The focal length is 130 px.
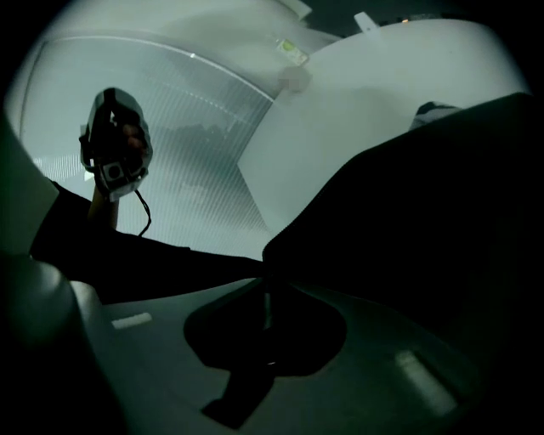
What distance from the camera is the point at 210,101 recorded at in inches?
17.61

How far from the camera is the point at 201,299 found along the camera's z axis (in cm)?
6.0

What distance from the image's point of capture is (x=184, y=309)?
51 millimetres

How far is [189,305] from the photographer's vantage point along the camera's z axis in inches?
2.13
